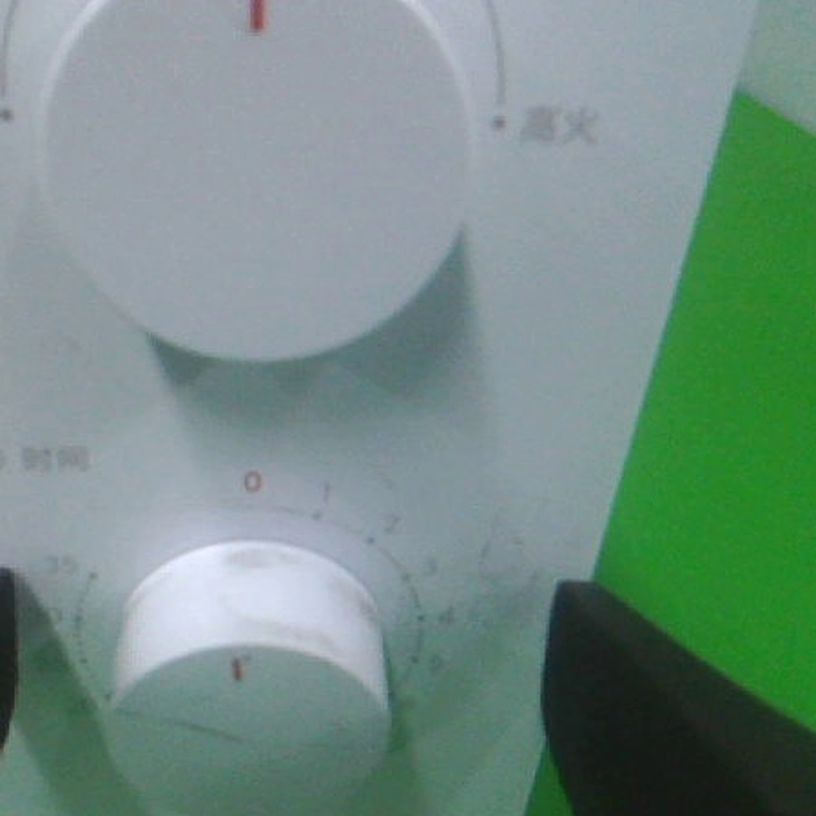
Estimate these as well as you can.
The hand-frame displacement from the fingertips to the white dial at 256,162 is 0.4 cm to the left, 6.4 cm up and 2.4 cm back.
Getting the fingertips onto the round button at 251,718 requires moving 0.5 cm to the left, 0.5 cm down and 1.0 cm back.
